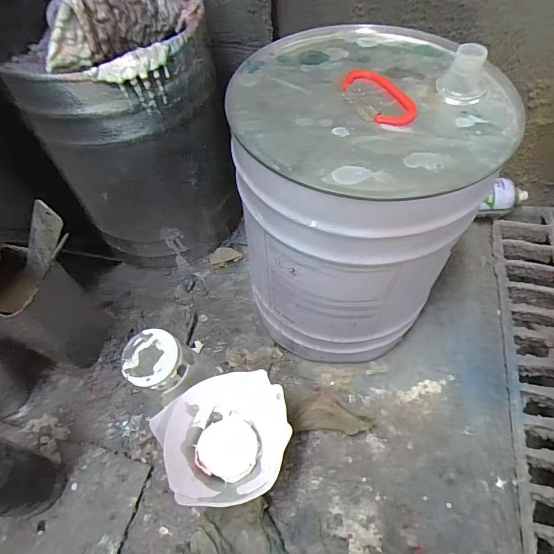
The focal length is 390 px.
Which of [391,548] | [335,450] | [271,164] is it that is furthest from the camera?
[335,450]

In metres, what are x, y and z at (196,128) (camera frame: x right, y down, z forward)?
(-0.106, -0.194, 0.512)

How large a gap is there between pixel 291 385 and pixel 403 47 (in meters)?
0.438

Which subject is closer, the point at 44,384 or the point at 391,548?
the point at 391,548

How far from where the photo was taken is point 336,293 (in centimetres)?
41.3

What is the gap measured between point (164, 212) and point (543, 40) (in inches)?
21.95

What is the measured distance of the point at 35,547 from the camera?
1.480 feet

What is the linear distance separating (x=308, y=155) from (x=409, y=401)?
382mm

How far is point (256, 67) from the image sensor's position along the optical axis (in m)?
0.404

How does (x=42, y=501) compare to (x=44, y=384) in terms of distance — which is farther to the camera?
(x=44, y=384)

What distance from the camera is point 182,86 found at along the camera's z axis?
45.2 cm

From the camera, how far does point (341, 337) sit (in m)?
0.486

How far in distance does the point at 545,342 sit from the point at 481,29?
437mm

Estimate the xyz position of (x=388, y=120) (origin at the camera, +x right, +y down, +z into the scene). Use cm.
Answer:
(10.0, -14.1, 35.2)

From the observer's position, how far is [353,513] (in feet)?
1.547

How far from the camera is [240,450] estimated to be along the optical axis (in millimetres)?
409

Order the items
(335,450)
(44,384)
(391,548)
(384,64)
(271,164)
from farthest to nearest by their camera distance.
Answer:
(44,384), (335,450), (391,548), (384,64), (271,164)

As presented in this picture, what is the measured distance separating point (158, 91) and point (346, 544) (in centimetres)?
54.8

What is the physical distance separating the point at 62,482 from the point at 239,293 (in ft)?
1.132

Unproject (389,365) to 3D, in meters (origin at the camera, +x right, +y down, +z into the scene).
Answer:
(0.166, 0.130, 0.575)

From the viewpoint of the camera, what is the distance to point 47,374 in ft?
1.868

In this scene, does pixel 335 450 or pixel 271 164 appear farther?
pixel 335 450

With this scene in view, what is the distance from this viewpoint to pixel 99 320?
57.4 centimetres
